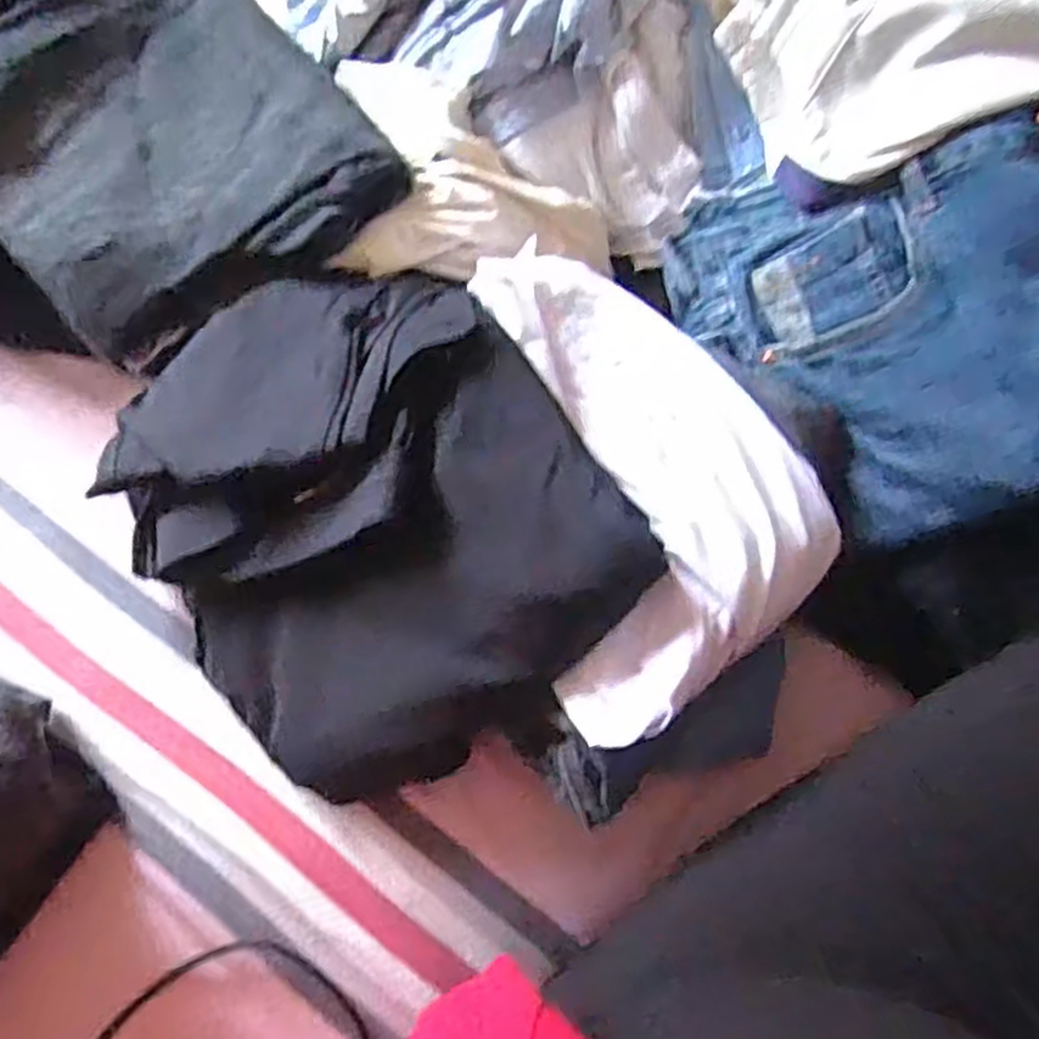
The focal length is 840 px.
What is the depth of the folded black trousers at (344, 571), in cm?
51.2
